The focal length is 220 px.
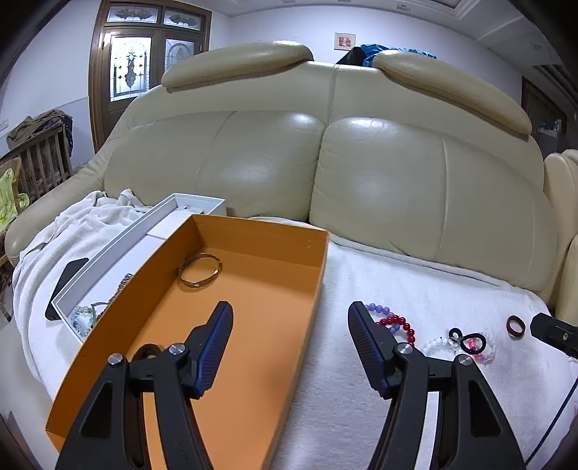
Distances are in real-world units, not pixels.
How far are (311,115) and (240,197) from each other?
272 millimetres

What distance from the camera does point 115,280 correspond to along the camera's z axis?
0.270 meters

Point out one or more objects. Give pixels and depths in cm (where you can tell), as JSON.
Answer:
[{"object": "wooden chair", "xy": [39, 162]}, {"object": "dark phone", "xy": [65, 285]}, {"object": "white box", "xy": [108, 260], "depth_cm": 28.4}, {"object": "gold bangle", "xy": [199, 270]}, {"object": "orange box", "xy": [274, 231], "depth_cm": 28.1}, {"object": "dark ring", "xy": [146, 351]}]

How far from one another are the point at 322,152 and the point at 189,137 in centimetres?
33.2

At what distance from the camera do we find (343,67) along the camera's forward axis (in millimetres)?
439

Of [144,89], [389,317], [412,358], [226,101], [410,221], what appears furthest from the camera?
[144,89]

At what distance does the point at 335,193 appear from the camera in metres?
0.392

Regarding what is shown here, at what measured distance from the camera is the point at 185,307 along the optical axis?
0.804ft

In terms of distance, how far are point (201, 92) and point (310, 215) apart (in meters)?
0.539

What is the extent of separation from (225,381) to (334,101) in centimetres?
59.2

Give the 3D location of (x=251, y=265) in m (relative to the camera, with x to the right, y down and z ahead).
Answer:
(-0.050, 0.024, 0.302)

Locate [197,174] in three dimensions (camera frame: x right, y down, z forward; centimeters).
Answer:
(-19.7, -16.1, 43.9)

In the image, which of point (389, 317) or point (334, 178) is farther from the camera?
point (334, 178)

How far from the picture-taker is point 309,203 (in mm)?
431

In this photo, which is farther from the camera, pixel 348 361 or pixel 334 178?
pixel 334 178

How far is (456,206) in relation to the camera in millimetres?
302

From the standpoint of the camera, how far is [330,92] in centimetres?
45.4

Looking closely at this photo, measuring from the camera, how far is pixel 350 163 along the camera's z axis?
1.252 ft
